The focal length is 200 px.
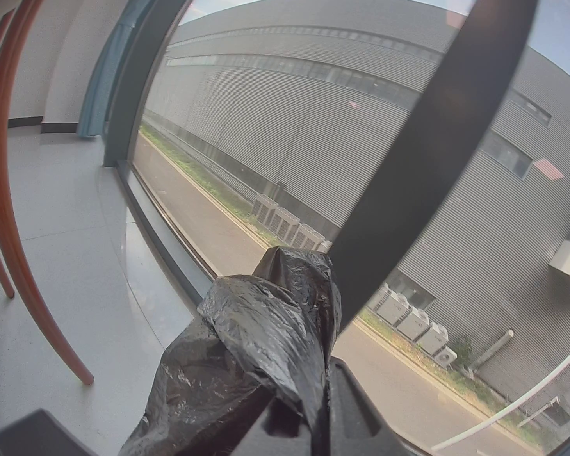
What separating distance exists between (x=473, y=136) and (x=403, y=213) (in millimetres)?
85

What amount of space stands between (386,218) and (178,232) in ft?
2.322

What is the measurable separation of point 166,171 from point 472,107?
35.77 inches

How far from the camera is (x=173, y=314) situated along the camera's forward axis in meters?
0.469

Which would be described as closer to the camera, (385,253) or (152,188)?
(385,253)

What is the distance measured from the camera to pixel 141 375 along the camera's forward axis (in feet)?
0.998

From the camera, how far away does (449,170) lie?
122mm

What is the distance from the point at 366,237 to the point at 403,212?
0.038 meters

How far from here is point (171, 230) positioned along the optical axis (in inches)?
27.27

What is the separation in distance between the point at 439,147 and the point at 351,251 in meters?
0.113

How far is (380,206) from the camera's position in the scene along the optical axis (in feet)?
0.509

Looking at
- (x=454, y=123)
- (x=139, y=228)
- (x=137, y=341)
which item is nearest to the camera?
(x=454, y=123)

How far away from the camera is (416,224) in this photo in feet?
0.461

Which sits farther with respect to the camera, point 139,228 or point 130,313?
point 139,228

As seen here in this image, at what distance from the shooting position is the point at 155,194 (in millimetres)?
834

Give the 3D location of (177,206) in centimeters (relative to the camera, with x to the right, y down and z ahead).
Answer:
(-39.0, -8.5, 71.0)

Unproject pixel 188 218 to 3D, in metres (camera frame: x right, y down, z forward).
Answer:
(-0.332, -0.037, 0.677)

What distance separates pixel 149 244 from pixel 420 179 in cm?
78.4

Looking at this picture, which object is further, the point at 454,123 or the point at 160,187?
the point at 160,187

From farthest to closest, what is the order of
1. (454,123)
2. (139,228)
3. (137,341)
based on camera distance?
1. (139,228)
2. (137,341)
3. (454,123)

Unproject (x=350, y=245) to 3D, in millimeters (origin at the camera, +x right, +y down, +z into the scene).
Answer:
(58, 15, 172)

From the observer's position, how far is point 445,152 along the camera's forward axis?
0.400 feet

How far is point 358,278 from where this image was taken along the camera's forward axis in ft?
0.560
